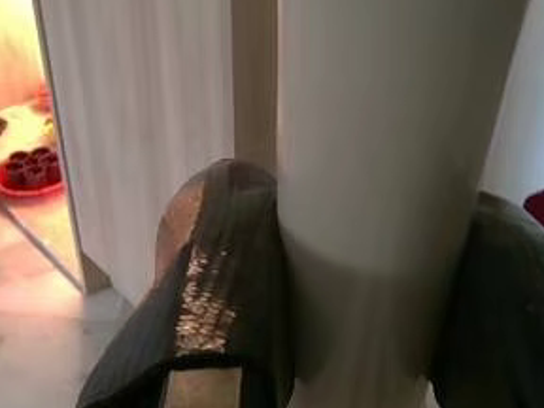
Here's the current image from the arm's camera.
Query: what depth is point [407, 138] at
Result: 2.7 inches
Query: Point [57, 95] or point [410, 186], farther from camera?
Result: Point [57, 95]
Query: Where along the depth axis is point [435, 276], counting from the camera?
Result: 3.2 inches
